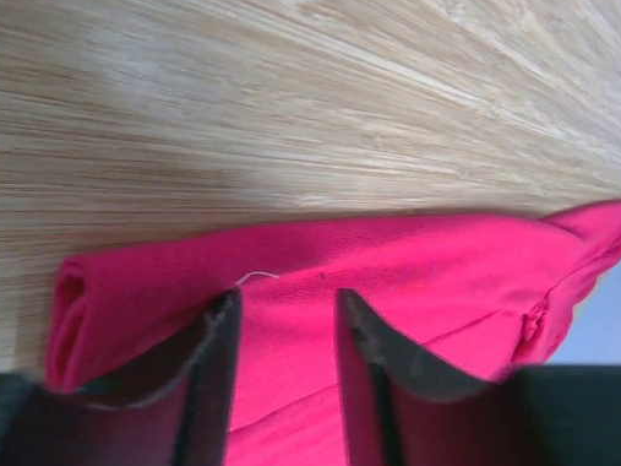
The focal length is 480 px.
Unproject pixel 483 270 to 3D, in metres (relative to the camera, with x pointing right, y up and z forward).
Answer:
(0.097, -0.021, 0.273)

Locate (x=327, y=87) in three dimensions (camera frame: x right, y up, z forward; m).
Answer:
(0.005, 0.040, 0.132)

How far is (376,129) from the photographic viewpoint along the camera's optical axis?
15.6 centimetres

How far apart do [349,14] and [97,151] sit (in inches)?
2.81

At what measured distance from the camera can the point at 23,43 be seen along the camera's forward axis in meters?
0.079

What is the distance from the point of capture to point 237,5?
0.332 ft

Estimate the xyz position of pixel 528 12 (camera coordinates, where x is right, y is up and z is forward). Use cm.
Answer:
(8.1, 8.2, 17.9)

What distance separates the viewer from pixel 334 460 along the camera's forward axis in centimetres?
30.2

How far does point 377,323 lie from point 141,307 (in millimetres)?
60

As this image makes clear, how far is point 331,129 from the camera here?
14.2 centimetres

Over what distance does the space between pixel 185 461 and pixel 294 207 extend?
88mm

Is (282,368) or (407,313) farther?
(407,313)

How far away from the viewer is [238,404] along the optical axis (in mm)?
186

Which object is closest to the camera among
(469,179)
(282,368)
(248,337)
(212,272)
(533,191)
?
(212,272)

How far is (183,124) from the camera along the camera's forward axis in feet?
0.354

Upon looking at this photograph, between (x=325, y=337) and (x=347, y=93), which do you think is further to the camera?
(x=325, y=337)

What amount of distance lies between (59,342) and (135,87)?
63mm

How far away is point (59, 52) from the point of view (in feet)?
0.274

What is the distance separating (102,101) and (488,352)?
1.215 ft

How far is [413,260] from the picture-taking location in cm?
21.2

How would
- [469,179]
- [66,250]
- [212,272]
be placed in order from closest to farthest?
[66,250]
[212,272]
[469,179]

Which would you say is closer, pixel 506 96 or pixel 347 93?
pixel 347 93

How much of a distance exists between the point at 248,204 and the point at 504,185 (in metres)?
0.168
